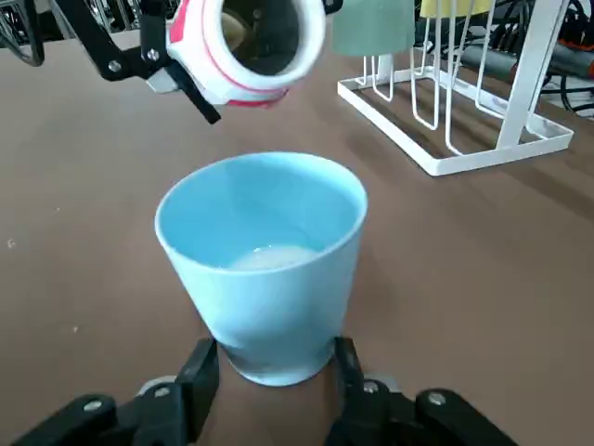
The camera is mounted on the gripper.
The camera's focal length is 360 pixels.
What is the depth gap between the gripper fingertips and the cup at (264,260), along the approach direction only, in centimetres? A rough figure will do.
2cm
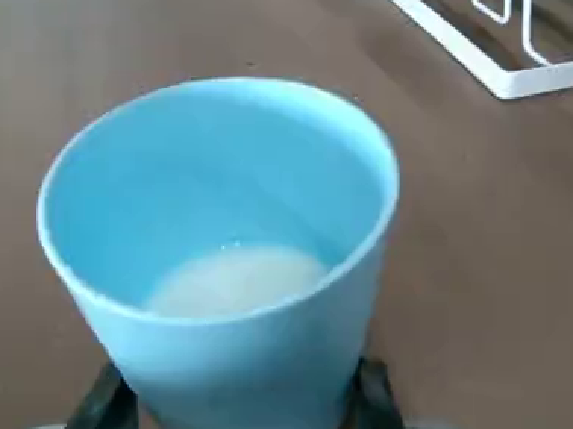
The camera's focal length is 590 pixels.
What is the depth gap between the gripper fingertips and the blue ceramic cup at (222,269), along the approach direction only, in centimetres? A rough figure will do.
1cm
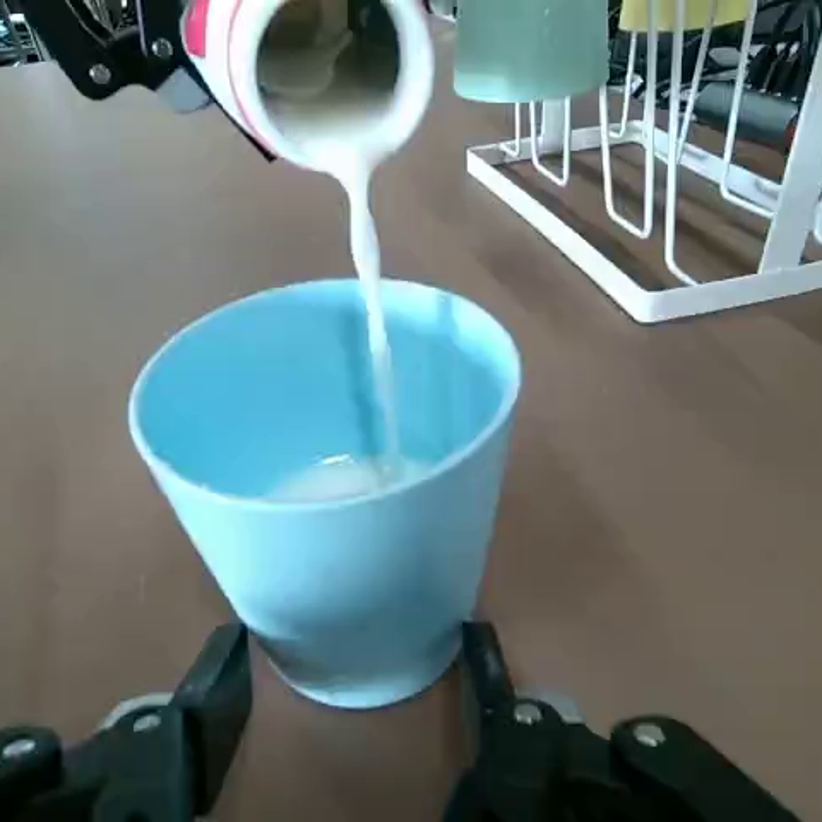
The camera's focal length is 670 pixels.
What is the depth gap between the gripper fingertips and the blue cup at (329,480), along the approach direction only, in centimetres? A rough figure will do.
2cm
